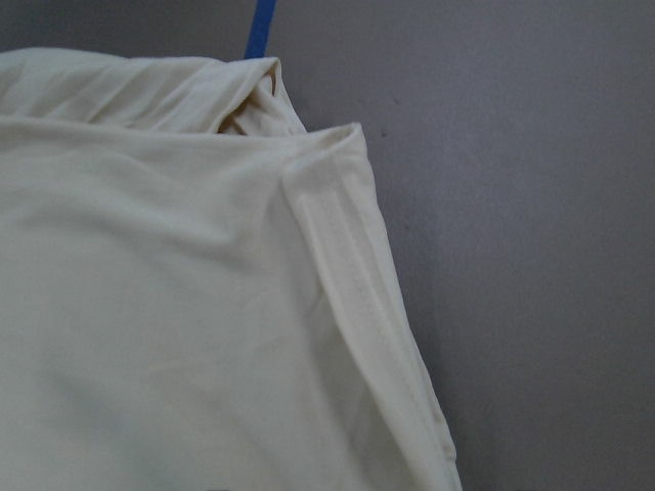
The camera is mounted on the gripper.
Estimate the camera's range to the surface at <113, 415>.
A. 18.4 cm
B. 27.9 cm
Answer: A. 18.4 cm
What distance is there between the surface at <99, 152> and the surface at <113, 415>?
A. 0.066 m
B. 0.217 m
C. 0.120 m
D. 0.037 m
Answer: C. 0.120 m
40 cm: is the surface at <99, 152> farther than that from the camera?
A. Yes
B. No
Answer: B. No
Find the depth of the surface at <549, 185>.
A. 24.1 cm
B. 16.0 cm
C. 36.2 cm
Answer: A. 24.1 cm
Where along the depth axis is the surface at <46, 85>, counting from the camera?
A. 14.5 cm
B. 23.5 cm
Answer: B. 23.5 cm
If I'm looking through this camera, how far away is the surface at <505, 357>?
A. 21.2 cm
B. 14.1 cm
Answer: A. 21.2 cm
